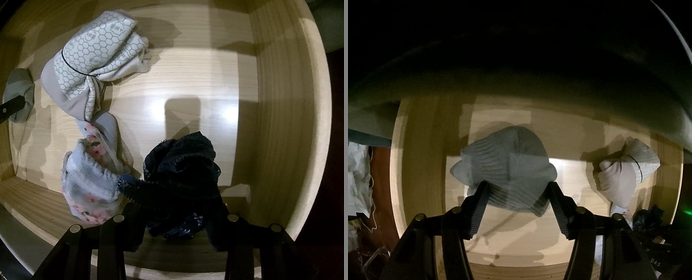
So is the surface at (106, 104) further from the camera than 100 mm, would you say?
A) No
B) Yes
B) Yes
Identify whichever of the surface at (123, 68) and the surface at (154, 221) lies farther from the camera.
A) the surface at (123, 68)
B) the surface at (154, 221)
A) the surface at (123, 68)
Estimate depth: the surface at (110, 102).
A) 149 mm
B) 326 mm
A) 149 mm
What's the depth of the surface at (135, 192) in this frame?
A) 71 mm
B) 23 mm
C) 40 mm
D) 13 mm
A) 71 mm
